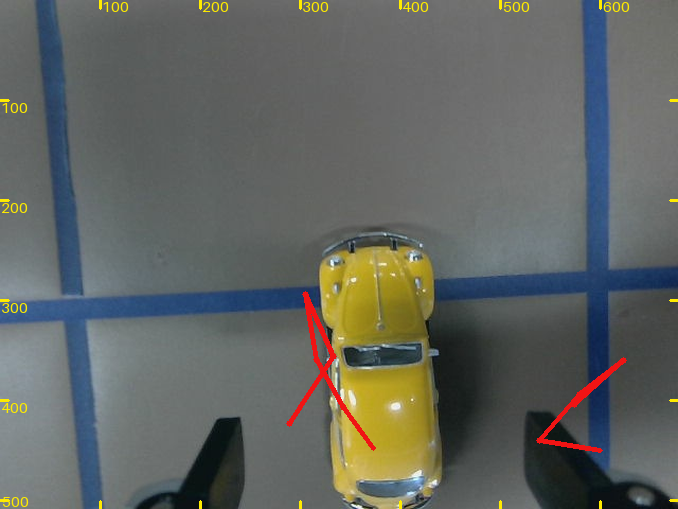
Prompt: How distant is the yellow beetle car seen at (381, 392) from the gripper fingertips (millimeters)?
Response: 28mm.

